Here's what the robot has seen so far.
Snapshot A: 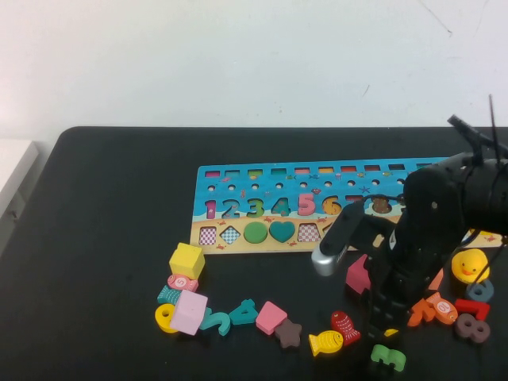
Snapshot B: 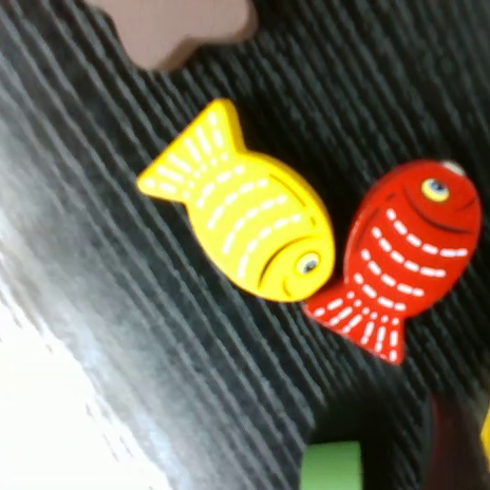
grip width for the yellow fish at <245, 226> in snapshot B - 2.4 cm.
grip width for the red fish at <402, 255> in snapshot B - 2.3 cm.
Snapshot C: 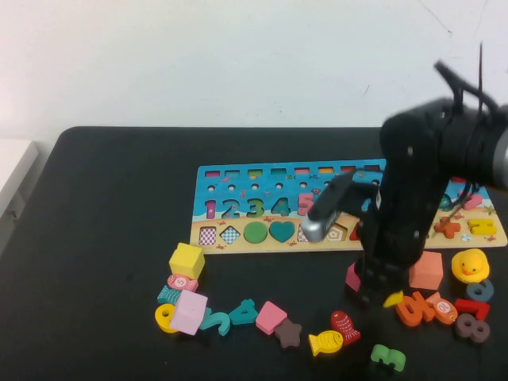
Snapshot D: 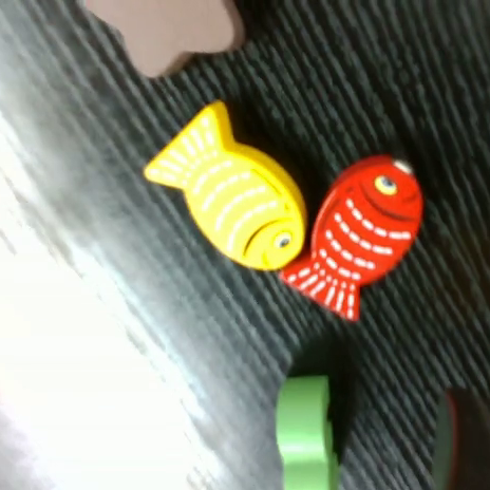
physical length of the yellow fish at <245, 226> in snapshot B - 4.1 cm.
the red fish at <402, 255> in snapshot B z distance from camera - 12.6 cm.
